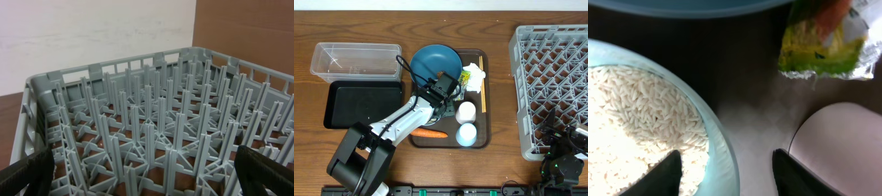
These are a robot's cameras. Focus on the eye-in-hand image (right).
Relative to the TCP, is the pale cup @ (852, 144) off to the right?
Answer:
Yes
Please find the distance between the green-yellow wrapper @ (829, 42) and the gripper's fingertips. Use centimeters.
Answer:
~7.1 cm
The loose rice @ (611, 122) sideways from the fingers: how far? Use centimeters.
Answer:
6.0 cm left
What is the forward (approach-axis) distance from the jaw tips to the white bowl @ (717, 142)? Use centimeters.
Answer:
~1.4 cm
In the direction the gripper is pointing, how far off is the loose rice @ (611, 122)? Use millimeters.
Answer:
~9 mm
